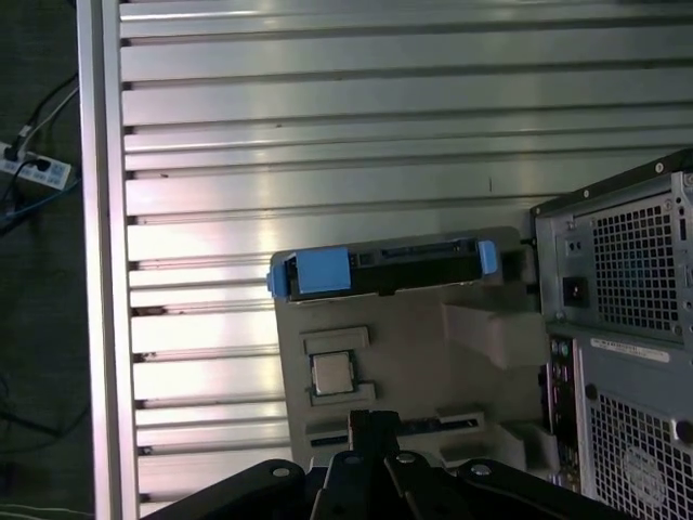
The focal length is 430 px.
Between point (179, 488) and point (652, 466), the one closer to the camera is point (652, 466).
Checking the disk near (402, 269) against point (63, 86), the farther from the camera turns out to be point (63, 86).
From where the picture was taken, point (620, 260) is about 28.5 centimeters away.
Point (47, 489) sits 116.0 centimeters from the camera.
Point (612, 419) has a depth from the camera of 28.0 centimeters.
